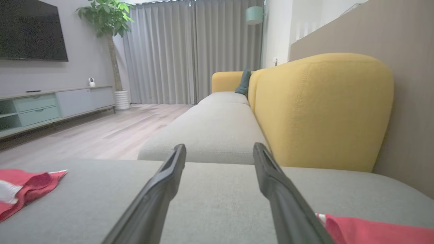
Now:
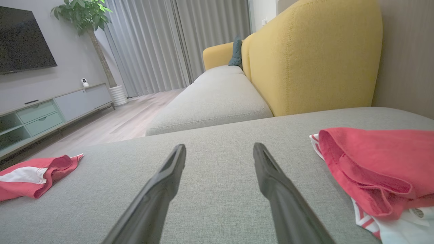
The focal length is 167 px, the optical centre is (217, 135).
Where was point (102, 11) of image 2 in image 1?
[125, 20]
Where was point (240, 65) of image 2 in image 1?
[245, 94]
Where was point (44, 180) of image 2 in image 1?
[15, 200]
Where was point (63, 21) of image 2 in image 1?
[85, 22]
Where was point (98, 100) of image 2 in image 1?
[100, 101]
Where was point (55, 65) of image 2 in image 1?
[66, 60]
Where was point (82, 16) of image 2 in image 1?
[105, 20]
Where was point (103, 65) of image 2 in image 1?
[114, 68]
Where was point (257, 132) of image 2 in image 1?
[256, 187]
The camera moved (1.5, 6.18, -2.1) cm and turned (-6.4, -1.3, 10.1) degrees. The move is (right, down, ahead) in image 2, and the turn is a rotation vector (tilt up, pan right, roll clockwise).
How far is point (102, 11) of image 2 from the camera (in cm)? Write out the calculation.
Match in image 1: (125, 20)
Lens distortion: too large to triangulate
Estimated depth ≈ 273.9 cm
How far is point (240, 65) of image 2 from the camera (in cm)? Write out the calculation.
Match in image 1: (245, 94)
Lens distortion: small
Without the rotation = (245, 94) rotated by (6.4, 1.3, -10.1) degrees = (240, 69)
Parallax in y = 69 − 65 = 4 px, too small to triangulate
Estimated depth ≈ 235.4 cm
